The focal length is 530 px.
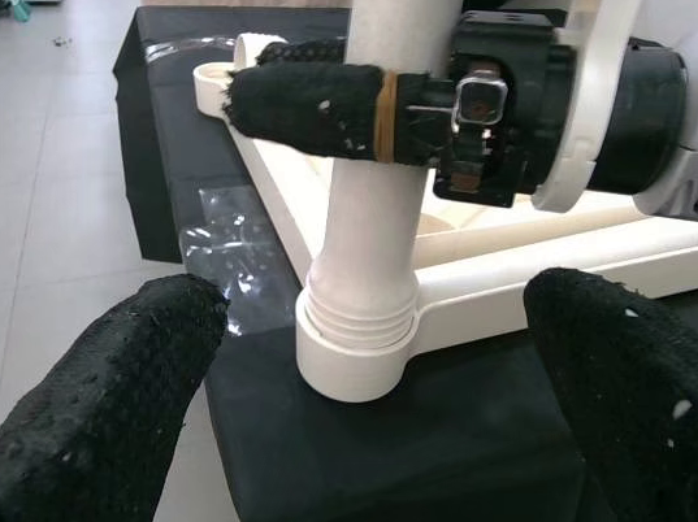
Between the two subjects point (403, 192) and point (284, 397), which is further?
point (284, 397)

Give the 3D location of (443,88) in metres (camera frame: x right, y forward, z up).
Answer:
(0.026, 0.144, 0.047)

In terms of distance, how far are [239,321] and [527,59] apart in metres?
0.215

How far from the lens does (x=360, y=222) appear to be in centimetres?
19.9

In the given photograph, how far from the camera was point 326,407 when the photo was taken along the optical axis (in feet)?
0.873

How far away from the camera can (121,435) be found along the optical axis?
0.211 ft

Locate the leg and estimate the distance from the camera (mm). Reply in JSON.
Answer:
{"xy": [378, 231], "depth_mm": 201}

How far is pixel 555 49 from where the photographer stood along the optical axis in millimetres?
141

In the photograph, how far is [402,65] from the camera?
0.491ft

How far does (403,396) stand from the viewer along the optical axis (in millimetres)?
277

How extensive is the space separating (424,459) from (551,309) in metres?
0.179

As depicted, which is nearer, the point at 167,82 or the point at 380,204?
the point at 380,204

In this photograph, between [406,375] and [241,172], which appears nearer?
[406,375]

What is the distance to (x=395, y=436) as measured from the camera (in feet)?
0.852

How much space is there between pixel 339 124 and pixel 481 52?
0.044 m

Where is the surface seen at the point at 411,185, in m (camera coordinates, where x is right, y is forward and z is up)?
(0.021, 0.184, 0.026)

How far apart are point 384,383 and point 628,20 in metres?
0.177

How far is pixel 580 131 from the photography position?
140 mm
